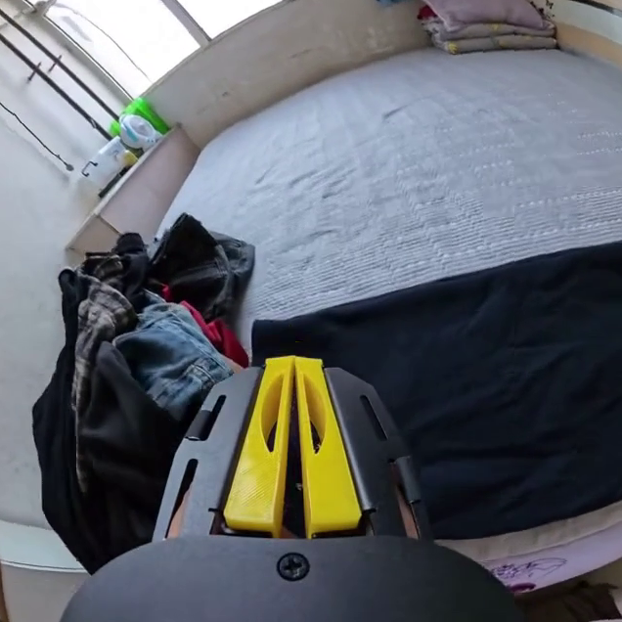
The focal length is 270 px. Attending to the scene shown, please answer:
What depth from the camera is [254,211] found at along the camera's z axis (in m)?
0.73

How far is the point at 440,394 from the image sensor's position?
0.25 meters

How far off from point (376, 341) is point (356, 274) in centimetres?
14.4

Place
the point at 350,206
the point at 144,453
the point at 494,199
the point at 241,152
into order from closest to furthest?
1. the point at 144,453
2. the point at 494,199
3. the point at 350,206
4. the point at 241,152

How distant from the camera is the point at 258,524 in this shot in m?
0.05

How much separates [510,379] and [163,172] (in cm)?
194.7

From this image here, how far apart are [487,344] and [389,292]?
0.16 m

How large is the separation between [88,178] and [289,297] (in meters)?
1.72

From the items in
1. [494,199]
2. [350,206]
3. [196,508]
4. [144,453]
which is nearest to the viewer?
[196,508]

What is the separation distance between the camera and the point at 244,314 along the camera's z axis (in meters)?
0.50

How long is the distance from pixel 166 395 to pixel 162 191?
5.337 feet

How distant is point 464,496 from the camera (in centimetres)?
18.6

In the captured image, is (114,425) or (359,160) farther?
(359,160)

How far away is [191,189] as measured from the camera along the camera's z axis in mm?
1222

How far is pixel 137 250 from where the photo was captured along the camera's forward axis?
510mm

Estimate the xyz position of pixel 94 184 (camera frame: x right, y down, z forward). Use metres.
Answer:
(-1.288, -0.824, 1.278)

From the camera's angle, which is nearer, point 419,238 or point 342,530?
point 342,530

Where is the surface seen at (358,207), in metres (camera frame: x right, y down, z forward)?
(0.094, -0.206, 0.528)

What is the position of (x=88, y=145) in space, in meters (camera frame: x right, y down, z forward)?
(-1.440, -1.174, 1.296)

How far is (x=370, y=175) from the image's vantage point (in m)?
0.58

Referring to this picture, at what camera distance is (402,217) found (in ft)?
1.50

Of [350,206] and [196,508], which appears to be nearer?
[196,508]

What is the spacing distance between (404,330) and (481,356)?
9.3 centimetres
